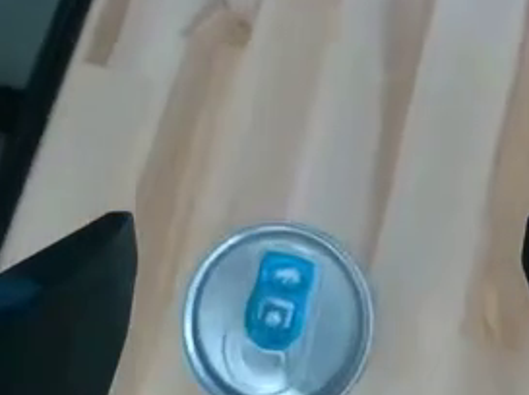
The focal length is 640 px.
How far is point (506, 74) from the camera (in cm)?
31.0
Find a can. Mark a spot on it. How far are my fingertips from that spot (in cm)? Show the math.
Where the fingertips would meet: pixel (350, 249), depth ≈ 10.9 cm
Can: pixel (280, 297), depth ≈ 16.6 cm
Ahead = object depth - fingertip depth = 16.6 - 10.9 = 5.7 cm
Right of the fingertips ≈ -1.3 cm
Down from the fingertips ≈ 2.2 cm
Straight-line distance = √(ahead² + right² + down²) = √(5.7² + (-1.3)² + 2.2²) = 6.2 cm
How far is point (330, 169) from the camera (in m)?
0.311
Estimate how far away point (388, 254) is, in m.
0.295
